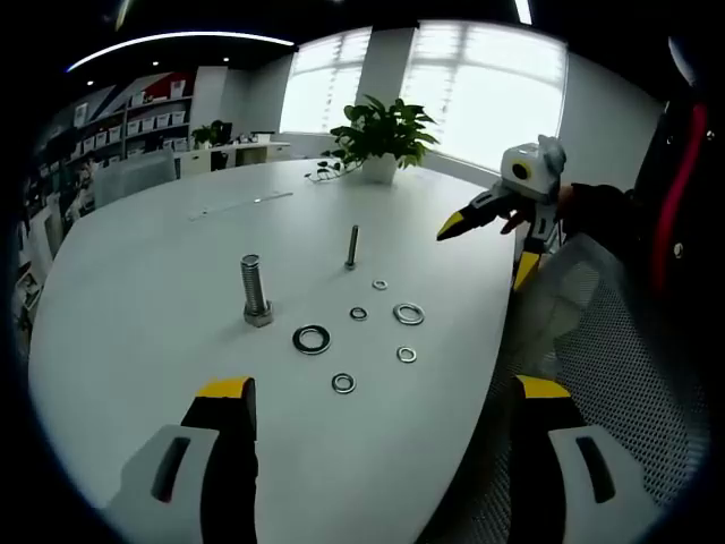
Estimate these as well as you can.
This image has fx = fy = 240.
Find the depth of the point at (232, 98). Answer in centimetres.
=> Roughly 355.7 centimetres.
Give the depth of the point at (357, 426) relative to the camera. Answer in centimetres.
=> Roughly 15.3 centimetres.
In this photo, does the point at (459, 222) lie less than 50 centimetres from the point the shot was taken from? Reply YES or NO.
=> YES.
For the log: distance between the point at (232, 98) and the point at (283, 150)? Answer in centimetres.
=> Roughly 274.5 centimetres.
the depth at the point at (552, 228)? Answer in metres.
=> Roughly 0.229 metres.
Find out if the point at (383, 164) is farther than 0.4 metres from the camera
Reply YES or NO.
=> YES.
